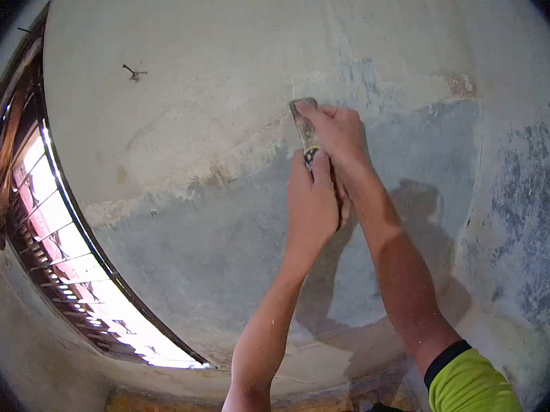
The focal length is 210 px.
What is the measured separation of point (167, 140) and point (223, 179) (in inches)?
4.51

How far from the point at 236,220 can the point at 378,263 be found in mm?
248

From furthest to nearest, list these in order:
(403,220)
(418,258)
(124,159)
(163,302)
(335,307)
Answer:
(335,307) > (163,302) > (403,220) > (124,159) > (418,258)

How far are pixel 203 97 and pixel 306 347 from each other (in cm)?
80.4

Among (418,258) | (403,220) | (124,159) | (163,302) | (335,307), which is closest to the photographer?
(418,258)

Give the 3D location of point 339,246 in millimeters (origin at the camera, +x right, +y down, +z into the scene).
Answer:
(134, 84, 422)

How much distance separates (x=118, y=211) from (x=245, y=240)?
27.1cm

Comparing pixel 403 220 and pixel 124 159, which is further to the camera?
pixel 403 220

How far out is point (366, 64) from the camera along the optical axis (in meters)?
0.261

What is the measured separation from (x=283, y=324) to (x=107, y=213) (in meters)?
0.400

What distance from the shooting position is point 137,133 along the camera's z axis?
0.280 meters

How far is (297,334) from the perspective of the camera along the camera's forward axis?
58.2 centimetres

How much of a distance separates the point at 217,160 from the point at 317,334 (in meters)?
0.608

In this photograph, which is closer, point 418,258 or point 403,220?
point 418,258

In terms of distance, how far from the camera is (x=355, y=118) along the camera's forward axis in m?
0.258

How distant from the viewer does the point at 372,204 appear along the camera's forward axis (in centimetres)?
24.2

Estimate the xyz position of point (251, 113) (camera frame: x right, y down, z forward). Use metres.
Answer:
(-0.035, -0.138, 0.294)

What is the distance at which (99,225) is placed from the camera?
35.1 centimetres

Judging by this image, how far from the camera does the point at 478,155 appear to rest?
34.4cm

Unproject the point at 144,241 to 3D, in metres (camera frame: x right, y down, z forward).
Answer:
(-0.274, 0.074, 0.379)

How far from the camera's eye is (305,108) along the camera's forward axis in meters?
0.273

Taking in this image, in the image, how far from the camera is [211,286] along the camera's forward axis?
0.450 metres
